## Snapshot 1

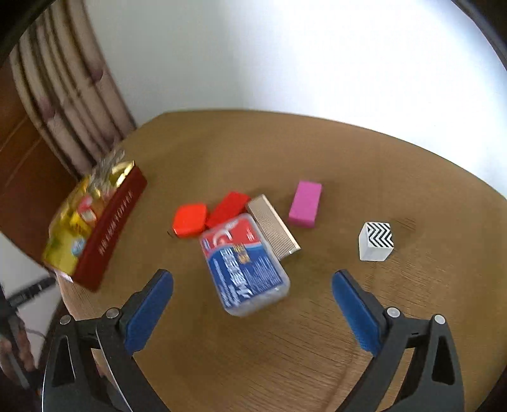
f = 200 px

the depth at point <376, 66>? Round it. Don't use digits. Twenty-three centimetres.
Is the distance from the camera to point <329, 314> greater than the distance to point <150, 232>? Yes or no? No.
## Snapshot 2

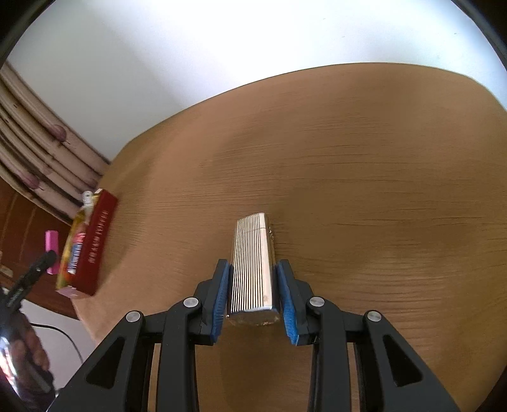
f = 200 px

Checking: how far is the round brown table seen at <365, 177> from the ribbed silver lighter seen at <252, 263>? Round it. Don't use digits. Eleven centimetres.
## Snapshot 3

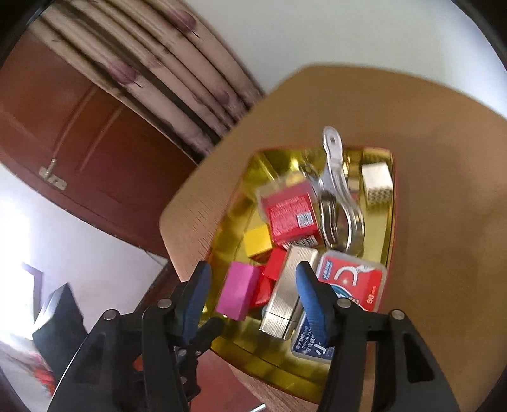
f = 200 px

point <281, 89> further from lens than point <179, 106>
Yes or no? No.
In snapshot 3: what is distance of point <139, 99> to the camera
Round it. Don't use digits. Fifty-four centimetres.
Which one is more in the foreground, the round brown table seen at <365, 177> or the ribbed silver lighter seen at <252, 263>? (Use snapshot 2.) The ribbed silver lighter.
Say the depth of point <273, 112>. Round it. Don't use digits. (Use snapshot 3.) Forty-one centimetres.
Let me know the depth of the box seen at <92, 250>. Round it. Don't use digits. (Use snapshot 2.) Twenty-seven centimetres.
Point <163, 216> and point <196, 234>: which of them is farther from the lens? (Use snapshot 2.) Point <163, 216>.
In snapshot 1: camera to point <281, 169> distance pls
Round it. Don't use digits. Twenty-eight centimetres.
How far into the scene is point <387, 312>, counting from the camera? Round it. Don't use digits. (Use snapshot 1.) Six centimetres.
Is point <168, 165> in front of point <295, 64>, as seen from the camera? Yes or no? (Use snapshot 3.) No.
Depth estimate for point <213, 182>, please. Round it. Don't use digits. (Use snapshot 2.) Twenty-three centimetres.
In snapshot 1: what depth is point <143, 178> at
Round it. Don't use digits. Thirty centimetres.
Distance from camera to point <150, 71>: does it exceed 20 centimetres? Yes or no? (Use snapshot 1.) Yes.
